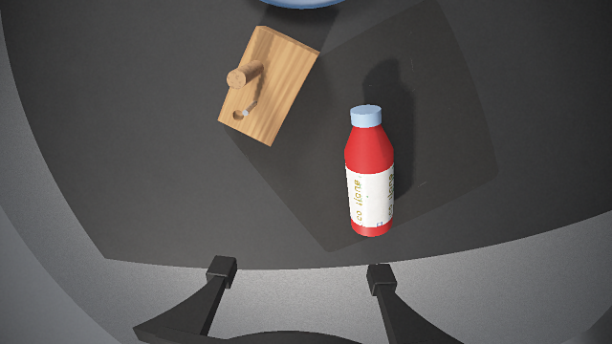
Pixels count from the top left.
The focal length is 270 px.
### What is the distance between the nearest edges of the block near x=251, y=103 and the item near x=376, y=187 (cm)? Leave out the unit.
5.2

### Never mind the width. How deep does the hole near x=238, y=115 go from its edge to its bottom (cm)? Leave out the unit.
0.4

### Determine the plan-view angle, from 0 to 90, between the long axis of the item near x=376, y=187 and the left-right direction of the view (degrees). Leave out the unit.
80

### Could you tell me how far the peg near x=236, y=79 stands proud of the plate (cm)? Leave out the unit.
5.4

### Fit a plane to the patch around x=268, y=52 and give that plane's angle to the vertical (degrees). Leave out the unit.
90

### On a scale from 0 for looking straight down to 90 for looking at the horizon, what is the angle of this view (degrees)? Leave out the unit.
31

